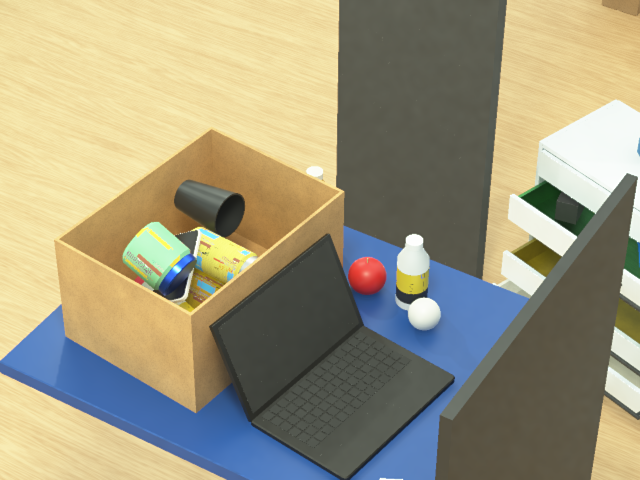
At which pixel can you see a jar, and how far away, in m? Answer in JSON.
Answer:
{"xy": [159, 258], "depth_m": 2.860}

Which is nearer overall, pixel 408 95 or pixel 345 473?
pixel 345 473

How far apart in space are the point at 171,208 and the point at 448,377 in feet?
1.94

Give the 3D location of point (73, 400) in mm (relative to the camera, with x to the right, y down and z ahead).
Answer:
(-414, 269, 2959)

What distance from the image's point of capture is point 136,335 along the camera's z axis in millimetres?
2915

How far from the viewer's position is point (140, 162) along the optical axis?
478.3cm

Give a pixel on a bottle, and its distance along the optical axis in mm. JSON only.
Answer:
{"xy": [412, 272], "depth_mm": 3061}

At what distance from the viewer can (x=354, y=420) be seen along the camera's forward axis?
2.90m

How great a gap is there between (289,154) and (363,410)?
1.97 meters

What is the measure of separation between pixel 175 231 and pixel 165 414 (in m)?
0.41

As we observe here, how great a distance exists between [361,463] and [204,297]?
1.347 feet

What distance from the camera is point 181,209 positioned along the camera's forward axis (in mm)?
3079

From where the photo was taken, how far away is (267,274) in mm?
2926

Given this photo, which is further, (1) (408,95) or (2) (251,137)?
(2) (251,137)

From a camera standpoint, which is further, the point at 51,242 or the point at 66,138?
the point at 66,138

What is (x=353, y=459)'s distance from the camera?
111.48 inches

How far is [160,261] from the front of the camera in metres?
2.86

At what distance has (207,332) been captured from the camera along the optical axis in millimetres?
2845

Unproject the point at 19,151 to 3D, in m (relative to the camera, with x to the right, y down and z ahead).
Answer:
(-0.820, -0.242, 4.816)
